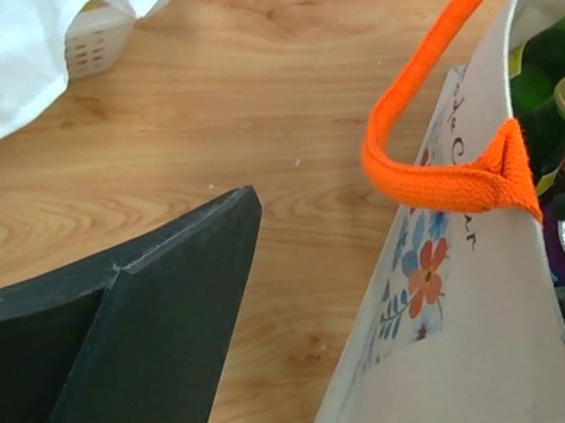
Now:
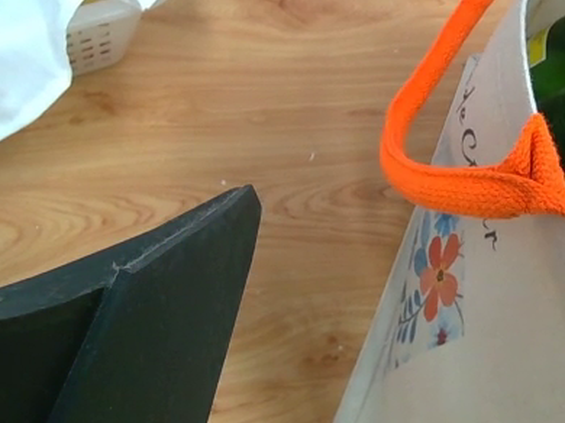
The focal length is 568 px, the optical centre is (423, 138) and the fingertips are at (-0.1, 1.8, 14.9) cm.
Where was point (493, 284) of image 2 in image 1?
[468, 278]
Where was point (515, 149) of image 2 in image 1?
[488, 148]
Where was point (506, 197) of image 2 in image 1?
[478, 192]
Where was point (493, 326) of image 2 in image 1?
[468, 316]
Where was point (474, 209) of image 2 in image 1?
[449, 203]
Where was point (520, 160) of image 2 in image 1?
[493, 158]
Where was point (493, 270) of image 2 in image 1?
[472, 269]
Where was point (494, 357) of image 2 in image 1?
[469, 344]
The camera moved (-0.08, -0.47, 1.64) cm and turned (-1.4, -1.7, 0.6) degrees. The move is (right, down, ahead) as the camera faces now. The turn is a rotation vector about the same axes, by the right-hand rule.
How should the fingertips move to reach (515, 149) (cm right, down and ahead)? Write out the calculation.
Same point in image 1: (488, 148)
Lens distortion: small
Corrected for the turn = (488, 148) rotated by (1.4, 1.7, -0.6) degrees = (505, 133)
Disparity in y = 133 − 149 = -16 px
Pixels from centre = 133 − 138 = -5 px
Depth = (focal length × move down − pixels from centre × move ahead) / disparity = (568 × (-0.47) − (-5) × 1.64) / (-16) = (-266.96 − (-8.2)) / (-16) = -258.76 / (-16) = 16.2 cm
Right of the camera = (x − centre x) × depth / focal length = (515 − 423) × 16.2 / 568 = 2.6 cm
Down from the camera = (y − centre y) × depth / focal length = (149 − 138) × 16.2 / 568 = 0.3 cm
Offset = (right, down, depth) − fingertips = (2.6, 0.3, 16.2) − (-0.1, 1.8, 14.9) = (2.7, -1.5, 1.3) cm
Between the fingers? no
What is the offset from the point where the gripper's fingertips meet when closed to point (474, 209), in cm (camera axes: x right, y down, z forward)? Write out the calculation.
Same point in image 1: (449, 203)
Lens distortion: small
Corrected for the turn = (449, 203) rotated by (1.4, 1.7, -0.6) degrees = (466, 189)
Disparity in y = 189 − 209 = -20 px
Pixels from centre = 189 − 138 = 51 px
Depth = (focal length × move down − pixels from centre × move ahead) / disparity = (568 × (-0.47) − 51 × 1.64) / (-20) = (-266.96 − 83.64) / (-20) = -350.6 / (-20) = 17.5 cm
Right of the camera = (x − centre x) × depth / focal length = (474 − 423) × 17.5 / 568 = 1.6 cm
Down from the camera = (y − centre y) × depth / focal length = (209 − 138) × 17.5 / 568 = 2.2 cm
Offset = (right, down, depth) − fingertips = (1.6, 2.2, 17.5) − (-0.1, 1.8, 14.9) = (1.7, 0.4, 2.6) cm
Between the fingers? no
